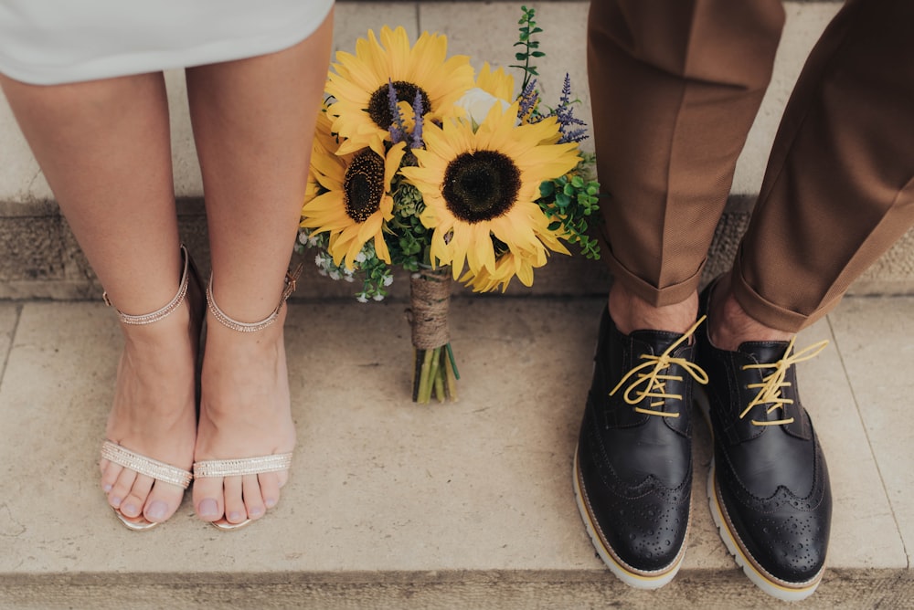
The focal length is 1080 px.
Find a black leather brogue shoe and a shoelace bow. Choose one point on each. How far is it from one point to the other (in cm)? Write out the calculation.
Black leather brogue shoe: at (765, 465), depth ≈ 97.2 cm
Shoelace bow: at (659, 377), depth ≈ 99.0 cm
Gap across the image ≈ 12.1 cm
Depth gap = 99.0 - 97.2 = 1.8 cm
Total distance = √(gap across the image² + depth gap²) = √(12.1² + 1.8²) = 12.2 cm
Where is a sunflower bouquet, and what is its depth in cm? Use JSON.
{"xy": [441, 180], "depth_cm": 87.3}
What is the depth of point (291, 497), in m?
1.02
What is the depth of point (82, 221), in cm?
85.5
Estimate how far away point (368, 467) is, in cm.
104.3
